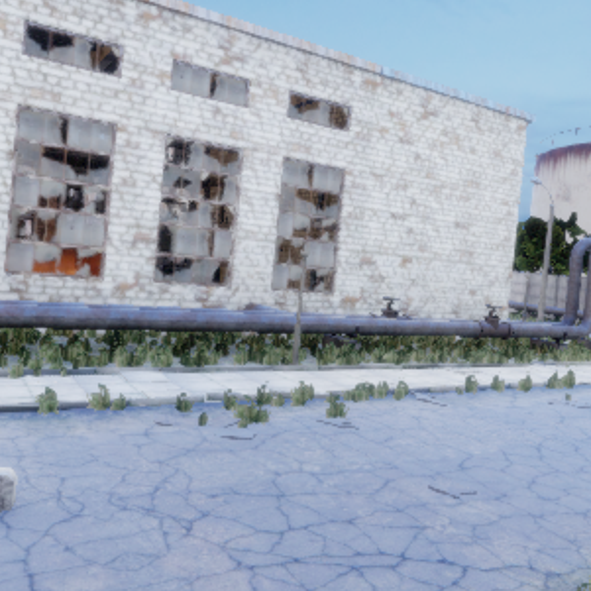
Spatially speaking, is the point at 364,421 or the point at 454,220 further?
the point at 454,220

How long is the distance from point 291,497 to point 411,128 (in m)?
21.6

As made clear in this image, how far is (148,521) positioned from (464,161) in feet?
81.2

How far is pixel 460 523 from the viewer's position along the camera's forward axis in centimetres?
780

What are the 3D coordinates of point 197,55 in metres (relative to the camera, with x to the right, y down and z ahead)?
(-3.29, -8.37, 22.13)

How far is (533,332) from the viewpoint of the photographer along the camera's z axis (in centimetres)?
2528

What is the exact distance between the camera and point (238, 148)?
76.4 ft

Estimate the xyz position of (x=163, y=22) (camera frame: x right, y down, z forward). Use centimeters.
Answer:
(-430, -922, 2150)

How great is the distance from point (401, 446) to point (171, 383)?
19.6ft

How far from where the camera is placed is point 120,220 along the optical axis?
21520mm

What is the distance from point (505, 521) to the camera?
7935 mm

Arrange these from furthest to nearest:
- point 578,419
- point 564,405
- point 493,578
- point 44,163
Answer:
point 44,163 > point 564,405 > point 578,419 > point 493,578

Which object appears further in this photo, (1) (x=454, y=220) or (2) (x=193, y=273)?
(2) (x=193, y=273)

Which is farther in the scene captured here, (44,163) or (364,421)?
(44,163)

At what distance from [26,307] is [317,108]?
17653mm

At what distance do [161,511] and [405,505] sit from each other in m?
3.09

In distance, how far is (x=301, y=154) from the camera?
2442cm

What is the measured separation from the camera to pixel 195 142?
74.0 ft

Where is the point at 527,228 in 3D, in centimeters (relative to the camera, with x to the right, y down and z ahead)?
(1987, -571, 5151)

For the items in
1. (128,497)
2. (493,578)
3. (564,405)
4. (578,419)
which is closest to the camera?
(493,578)

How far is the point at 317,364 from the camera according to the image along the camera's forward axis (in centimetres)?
1881

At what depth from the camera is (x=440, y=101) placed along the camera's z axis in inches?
1080

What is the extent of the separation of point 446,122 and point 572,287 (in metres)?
9.59
